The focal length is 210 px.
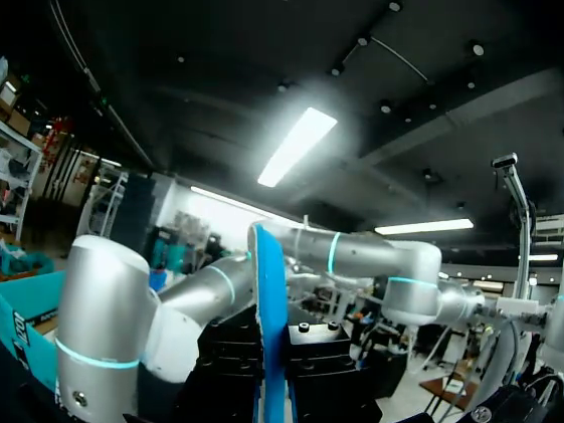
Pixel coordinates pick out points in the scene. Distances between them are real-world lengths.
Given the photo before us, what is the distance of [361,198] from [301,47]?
2575mm

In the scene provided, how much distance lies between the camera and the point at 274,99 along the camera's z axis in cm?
219.2

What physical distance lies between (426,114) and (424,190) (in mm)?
1653

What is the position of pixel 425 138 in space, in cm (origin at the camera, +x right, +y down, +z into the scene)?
(138.5, -73.6, 162.6)

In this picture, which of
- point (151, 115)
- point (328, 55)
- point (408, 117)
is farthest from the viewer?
point (151, 115)

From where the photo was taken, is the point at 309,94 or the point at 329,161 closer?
the point at 309,94

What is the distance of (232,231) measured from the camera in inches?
169.05

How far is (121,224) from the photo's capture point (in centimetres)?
146.2

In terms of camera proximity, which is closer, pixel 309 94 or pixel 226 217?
pixel 309 94

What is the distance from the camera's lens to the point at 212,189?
419.3 cm

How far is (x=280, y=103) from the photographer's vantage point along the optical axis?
2224mm

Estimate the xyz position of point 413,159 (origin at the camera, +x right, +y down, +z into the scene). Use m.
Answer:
(1.675, -0.696, 2.286)

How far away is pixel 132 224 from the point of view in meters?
1.500

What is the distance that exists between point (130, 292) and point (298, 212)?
14.262 ft

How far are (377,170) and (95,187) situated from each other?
191.97 inches

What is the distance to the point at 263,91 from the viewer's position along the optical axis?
6.922ft

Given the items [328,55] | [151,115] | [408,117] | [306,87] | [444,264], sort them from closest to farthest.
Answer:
[328,55], [408,117], [306,87], [151,115], [444,264]

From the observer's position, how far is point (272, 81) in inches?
76.51

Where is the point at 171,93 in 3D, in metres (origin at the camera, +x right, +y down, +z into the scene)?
(-1.457, -1.628, 2.273)

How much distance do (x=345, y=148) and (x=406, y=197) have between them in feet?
4.301

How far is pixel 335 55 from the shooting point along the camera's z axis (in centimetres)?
144.5

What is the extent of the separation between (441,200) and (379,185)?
3.854 feet

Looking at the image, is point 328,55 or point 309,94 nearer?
point 328,55
